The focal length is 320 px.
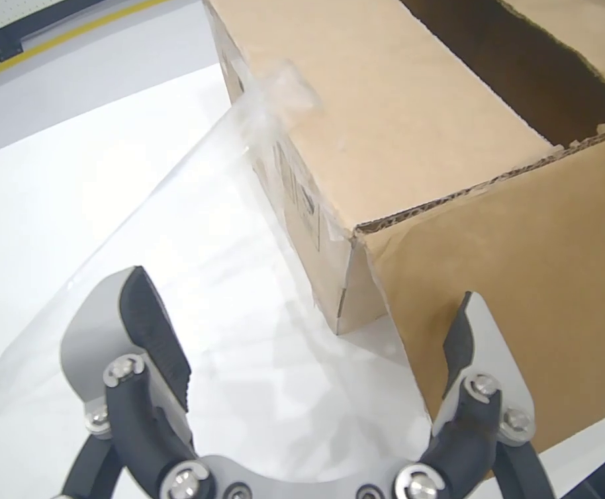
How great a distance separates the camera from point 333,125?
0.148 m

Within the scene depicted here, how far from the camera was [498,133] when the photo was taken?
14.2 cm

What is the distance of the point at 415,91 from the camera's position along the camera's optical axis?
15.5 centimetres

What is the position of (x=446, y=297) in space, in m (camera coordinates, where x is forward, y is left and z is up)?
(0.118, -0.054, -0.018)

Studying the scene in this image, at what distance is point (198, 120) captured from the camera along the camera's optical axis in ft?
1.325

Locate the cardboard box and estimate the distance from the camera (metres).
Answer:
[400,94], 0.155 metres

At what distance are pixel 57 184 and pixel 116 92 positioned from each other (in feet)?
4.444

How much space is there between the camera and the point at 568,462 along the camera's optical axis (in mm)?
209

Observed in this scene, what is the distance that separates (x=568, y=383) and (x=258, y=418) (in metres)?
0.197

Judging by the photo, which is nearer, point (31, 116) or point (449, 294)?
point (449, 294)

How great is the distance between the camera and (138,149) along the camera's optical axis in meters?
0.383

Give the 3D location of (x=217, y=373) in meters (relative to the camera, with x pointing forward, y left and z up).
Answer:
(0.251, 0.070, -0.102)

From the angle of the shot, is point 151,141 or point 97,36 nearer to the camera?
point 151,141

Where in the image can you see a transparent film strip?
(267, 107)

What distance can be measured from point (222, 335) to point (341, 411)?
117 millimetres

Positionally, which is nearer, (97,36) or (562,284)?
(562,284)

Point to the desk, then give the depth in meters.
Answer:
[2,224], 0.337 meters

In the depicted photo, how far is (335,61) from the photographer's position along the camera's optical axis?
16.7cm

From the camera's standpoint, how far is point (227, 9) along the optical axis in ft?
0.647

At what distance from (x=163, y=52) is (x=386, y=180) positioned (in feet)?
6.056
